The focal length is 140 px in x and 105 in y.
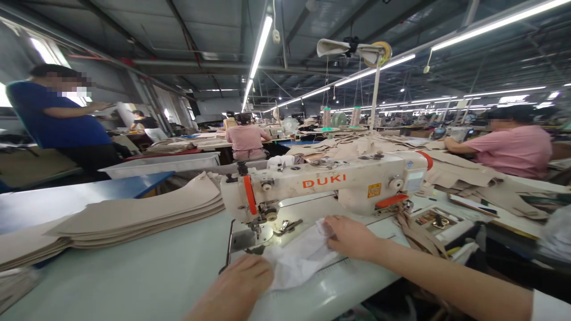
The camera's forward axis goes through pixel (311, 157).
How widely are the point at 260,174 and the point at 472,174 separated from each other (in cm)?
90.2

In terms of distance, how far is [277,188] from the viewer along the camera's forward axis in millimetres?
287

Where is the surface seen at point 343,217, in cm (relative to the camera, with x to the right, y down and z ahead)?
(7.6, 18.7, 33.7)

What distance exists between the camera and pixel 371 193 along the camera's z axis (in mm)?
395

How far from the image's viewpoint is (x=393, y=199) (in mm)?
407

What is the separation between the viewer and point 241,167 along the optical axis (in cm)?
29.4

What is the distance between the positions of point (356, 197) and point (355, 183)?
7.8cm

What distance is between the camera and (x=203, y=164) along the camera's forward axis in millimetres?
1171

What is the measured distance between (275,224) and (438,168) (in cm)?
80.6

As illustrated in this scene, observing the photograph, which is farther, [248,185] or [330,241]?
[330,241]

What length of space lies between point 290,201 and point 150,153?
197.9 centimetres

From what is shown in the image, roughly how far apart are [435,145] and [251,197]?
5.382 feet

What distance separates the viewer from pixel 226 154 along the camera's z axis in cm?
200.6

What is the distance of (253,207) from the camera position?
250 millimetres

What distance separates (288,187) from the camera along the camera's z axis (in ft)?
0.967

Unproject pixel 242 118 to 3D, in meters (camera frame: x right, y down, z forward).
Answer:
(-0.729, -0.557, 1.529)

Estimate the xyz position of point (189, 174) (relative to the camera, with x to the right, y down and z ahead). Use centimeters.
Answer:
(-87.2, 15.4, 103.6)

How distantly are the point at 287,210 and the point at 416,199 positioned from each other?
44.4 cm

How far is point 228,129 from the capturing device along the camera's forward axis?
1.606 meters
